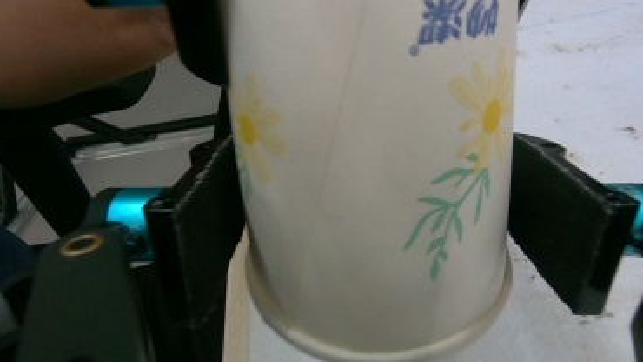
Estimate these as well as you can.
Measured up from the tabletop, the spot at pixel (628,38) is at 0 cm.
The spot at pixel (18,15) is 11 cm above the tabletop.
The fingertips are 9 cm off the tabletop.
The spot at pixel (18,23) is 11 cm above the tabletop.
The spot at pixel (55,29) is 10 cm above the tabletop.
